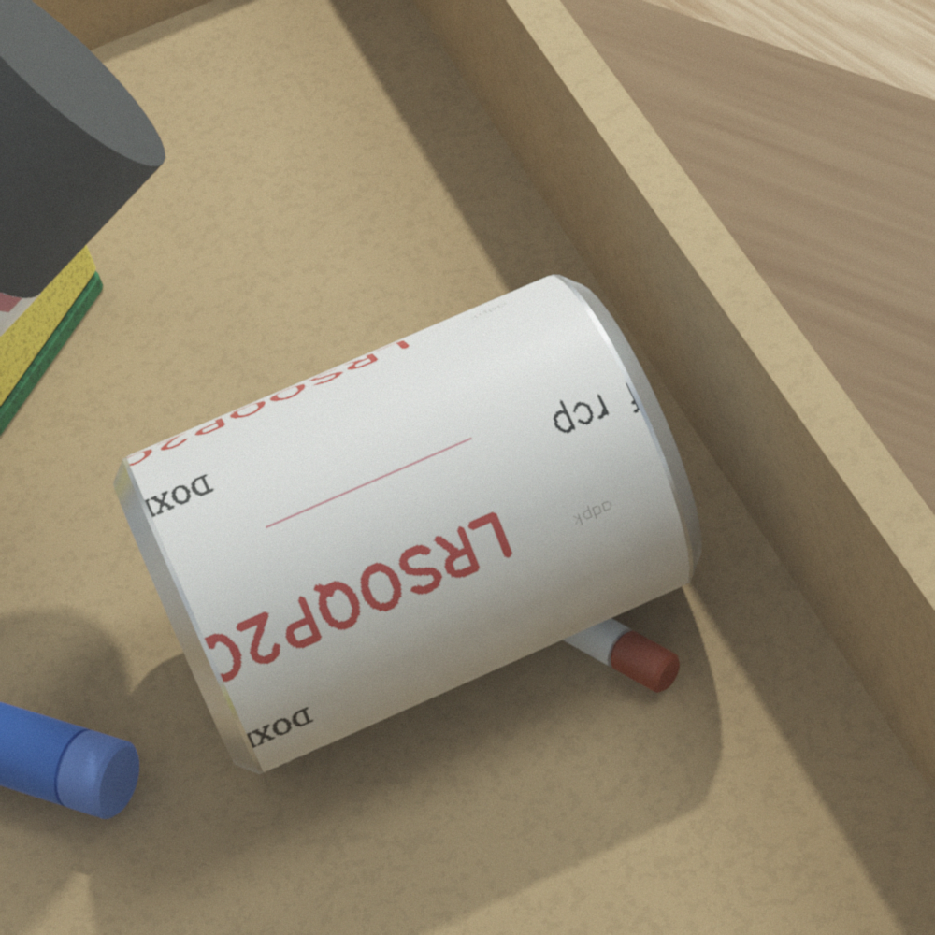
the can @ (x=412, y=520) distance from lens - 20 inches
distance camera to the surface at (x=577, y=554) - 20 inches
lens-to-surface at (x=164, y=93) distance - 28 inches
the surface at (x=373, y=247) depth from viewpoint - 26 inches
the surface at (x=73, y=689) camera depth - 23 inches
